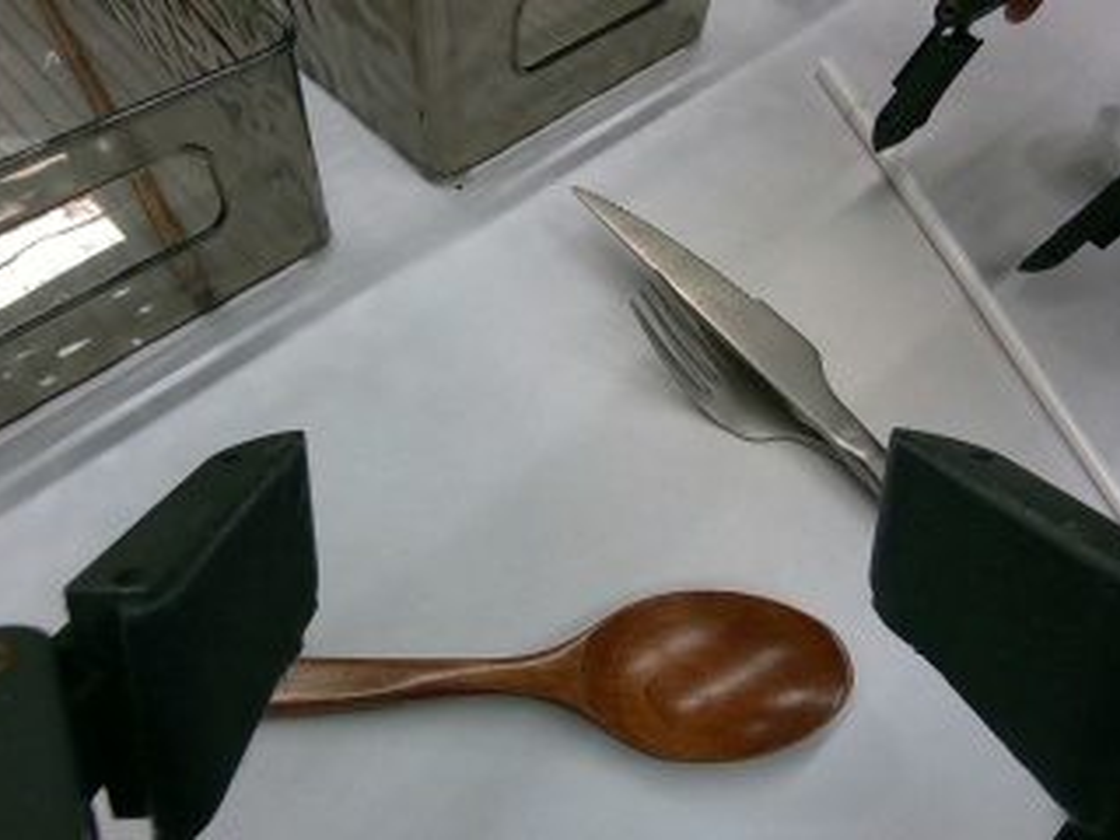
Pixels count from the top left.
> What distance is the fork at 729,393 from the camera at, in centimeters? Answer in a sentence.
From the viewpoint of this photo, the fork at 729,393 is 23.8cm away.
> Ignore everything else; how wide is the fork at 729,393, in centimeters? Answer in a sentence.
Measured across, the fork at 729,393 comes to 1.9cm.
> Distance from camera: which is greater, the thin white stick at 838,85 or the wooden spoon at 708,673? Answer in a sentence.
Of the two, the thin white stick at 838,85 and the wooden spoon at 708,673, the farther is the thin white stick.
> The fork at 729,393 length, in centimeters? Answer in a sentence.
The physical length of the fork at 729,393 comes to roughly 6.4cm.
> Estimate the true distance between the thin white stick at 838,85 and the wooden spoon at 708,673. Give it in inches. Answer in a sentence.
The distance separating the thin white stick at 838,85 and the wooden spoon at 708,673 is roughly 10.2in.
